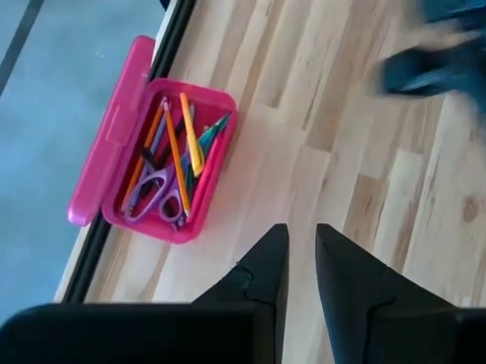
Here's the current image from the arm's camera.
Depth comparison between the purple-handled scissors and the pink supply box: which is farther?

The purple-handled scissors

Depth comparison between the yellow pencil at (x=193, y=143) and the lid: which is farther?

The yellow pencil

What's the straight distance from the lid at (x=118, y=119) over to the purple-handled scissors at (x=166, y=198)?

15.4 cm

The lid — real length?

21.3 cm

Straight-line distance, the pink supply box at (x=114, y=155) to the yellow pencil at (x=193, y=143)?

13.2 cm

